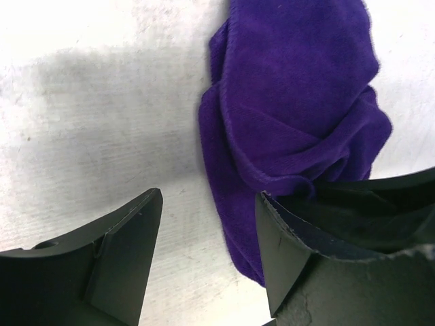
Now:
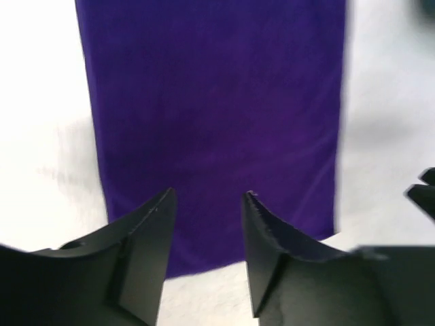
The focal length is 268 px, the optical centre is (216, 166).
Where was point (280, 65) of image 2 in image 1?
out of view
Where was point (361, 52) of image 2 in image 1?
out of view
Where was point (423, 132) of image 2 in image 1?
out of view
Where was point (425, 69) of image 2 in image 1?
out of view
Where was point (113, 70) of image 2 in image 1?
out of view
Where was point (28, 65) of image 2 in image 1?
out of view
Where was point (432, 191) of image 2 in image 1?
moved
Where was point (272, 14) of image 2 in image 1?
out of view
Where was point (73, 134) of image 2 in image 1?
out of view
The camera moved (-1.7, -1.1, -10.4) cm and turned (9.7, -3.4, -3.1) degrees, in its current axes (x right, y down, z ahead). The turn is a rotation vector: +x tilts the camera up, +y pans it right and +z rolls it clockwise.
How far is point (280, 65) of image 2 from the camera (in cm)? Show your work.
In image 1: out of view, so can't triangulate
Depth ≈ 28.8 cm
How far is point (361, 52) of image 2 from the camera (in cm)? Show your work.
In image 1: out of view, so can't triangulate
Depth ≈ 33.1 cm
